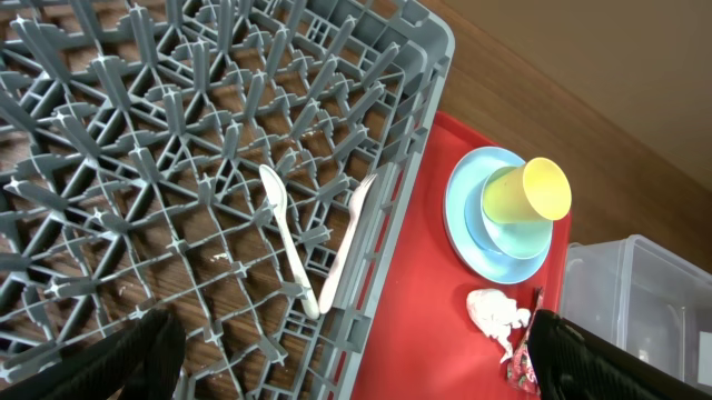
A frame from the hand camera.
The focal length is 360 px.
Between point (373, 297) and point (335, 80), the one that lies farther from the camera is point (335, 80).
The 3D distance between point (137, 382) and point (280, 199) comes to 278 millimetres.
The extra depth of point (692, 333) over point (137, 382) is 506 millimetres.
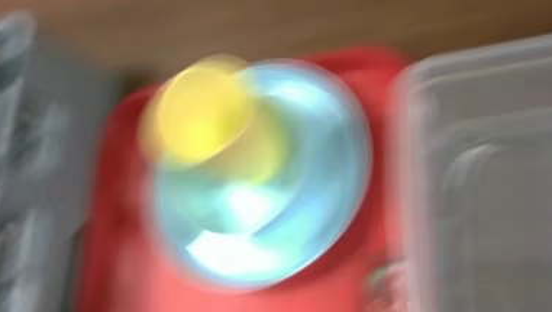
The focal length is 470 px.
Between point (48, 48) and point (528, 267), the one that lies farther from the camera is point (48, 48).
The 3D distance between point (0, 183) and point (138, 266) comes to 121 millimetres.
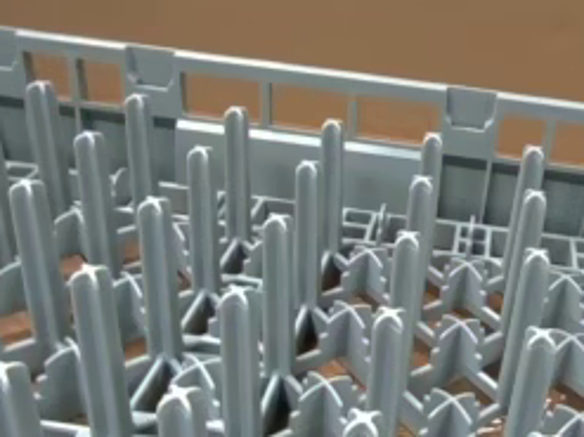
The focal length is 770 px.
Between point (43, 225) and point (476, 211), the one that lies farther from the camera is point (476, 211).
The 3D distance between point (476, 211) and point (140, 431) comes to 243 millimetres.
